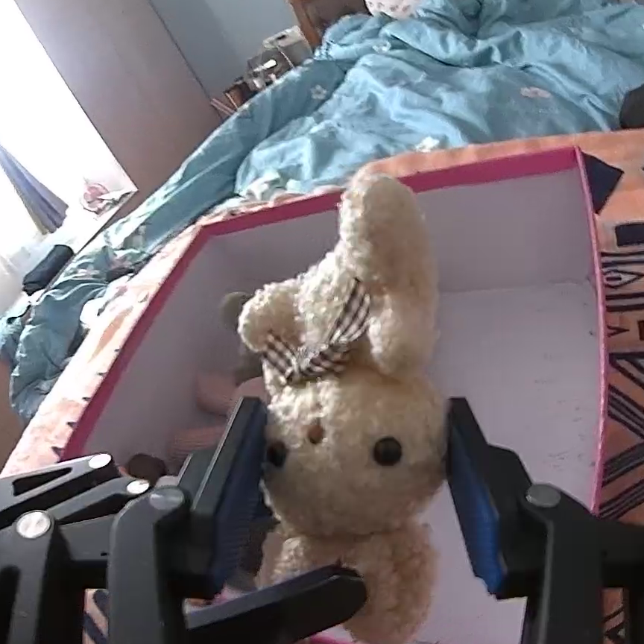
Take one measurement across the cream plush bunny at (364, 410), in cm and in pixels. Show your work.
Physical span: about 4.4 cm
Edge pixels: (268, 418), (447, 404)
Apparent span = sqrt((447 - 268)^2 + (418 - 404)^2) = 180 px
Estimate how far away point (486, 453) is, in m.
0.092
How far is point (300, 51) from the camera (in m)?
2.193
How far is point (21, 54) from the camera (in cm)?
173.0
